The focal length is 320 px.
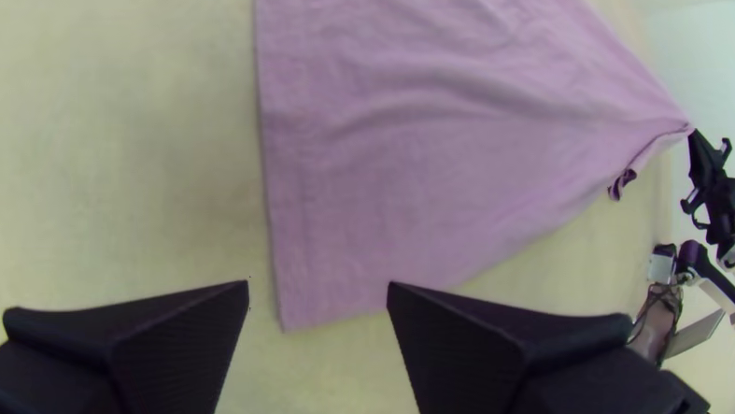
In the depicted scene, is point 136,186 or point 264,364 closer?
point 136,186

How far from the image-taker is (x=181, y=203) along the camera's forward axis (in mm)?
131

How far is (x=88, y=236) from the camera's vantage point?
111 mm

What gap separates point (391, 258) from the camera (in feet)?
0.585

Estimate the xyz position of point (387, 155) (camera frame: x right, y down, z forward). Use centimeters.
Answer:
(1.1, -2.7, 17.2)

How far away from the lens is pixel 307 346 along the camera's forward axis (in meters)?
0.162

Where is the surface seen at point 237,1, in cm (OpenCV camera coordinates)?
(-6.3, -10.9, 13.4)

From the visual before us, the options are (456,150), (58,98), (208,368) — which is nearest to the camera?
(208,368)

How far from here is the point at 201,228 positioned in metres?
0.136

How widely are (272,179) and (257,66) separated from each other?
0.189 feet

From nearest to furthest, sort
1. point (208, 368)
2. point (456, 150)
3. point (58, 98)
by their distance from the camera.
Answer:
point (208, 368), point (58, 98), point (456, 150)

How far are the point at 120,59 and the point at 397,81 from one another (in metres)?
0.149

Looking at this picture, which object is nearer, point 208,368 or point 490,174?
point 208,368

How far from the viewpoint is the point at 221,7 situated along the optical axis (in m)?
0.130

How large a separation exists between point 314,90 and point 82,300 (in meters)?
0.163

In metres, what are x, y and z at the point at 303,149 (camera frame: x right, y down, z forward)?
(-0.031, -0.028, 0.152)

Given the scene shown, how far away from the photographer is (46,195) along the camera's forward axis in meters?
0.098

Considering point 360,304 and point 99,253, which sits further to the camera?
point 360,304

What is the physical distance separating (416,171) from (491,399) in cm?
14.1

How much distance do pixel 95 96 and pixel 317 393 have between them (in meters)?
0.204

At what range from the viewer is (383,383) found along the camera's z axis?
7.32 inches

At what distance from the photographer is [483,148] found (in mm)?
204

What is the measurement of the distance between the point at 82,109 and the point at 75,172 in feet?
0.104
